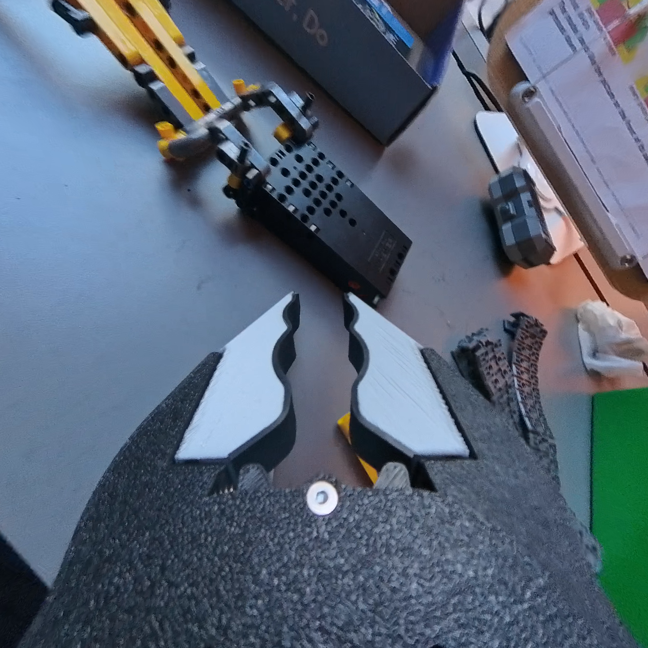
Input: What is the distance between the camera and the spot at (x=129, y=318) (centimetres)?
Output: 12.5 cm
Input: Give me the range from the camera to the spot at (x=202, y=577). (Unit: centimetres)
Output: 4.2 cm
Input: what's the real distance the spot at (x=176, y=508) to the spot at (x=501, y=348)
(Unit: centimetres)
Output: 24.5 cm
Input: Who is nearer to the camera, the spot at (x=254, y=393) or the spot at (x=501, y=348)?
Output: the spot at (x=254, y=393)
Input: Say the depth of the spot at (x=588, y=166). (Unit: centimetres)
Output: 26.2 cm
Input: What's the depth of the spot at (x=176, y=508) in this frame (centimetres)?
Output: 5.3 cm
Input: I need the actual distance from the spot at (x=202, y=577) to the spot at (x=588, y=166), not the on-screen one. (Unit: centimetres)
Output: 40.0 cm
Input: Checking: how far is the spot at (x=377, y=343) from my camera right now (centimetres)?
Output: 9.9 cm
